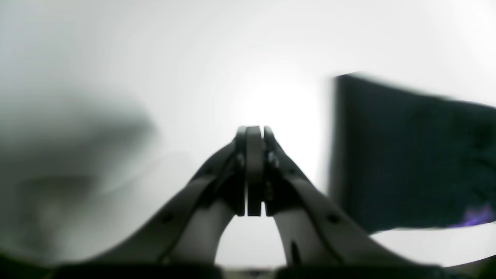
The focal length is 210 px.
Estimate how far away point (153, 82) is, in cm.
18.7
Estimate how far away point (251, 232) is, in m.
0.218
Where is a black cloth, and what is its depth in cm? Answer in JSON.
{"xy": [414, 165], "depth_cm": 27.0}
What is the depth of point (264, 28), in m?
0.210
